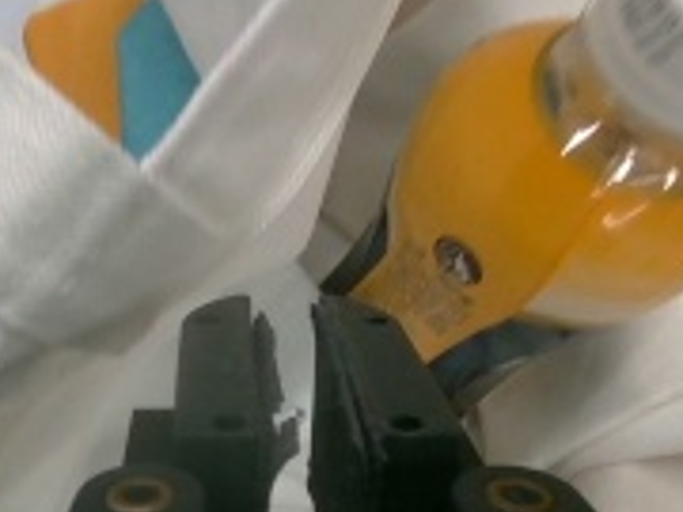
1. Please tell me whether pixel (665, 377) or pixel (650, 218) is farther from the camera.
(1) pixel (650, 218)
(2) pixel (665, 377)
(2)
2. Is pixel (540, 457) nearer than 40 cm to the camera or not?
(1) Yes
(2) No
(1)
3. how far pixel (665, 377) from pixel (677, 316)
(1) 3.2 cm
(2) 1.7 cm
(2)
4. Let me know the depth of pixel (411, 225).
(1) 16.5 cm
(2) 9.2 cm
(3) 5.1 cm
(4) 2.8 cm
(1)
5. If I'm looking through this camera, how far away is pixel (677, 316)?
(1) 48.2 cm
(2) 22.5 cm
(2)
